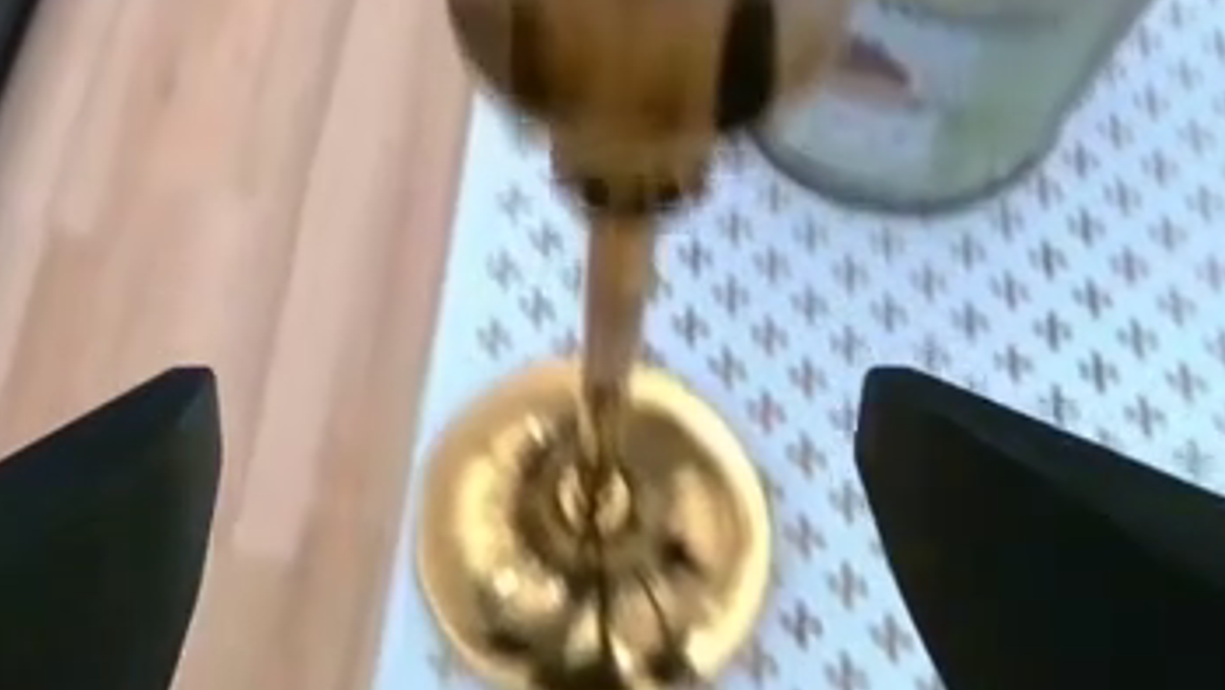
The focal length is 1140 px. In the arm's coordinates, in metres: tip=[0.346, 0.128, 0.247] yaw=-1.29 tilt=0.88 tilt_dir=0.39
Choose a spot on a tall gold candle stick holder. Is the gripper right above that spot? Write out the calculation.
Tall gold candle stick holder: at (596, 534)
Going straight down, the gripper lands at: (587, 639)
Offset right in the picture ≈ 0.003 m
Offset up in the picture ≈ 0.016 m
Picture right, in the arm's axes = (cos(yaw), sin(yaw)) = (cos(-1.29), sin(-1.29)) = (0.277, -0.961)
Picture up, in the arm's axes = (-sin(yaw), cos(yaw)) = (0.961, 0.277)
Move = offset right · picture right + offset up · picture up = 0.003 · (0.277, -0.961) + 0.016 · (0.961, 0.277) = (0.016, 0.002) m
Goal = tip + move = (0.346, 0.128) + (0.016, 0.002) = (0.362, 0.130) m
Distance to move = √(0.016² + 0.002²) = 0.016 m
Lined up (within 0.02 m)? 0.016 < 0.02, so yes
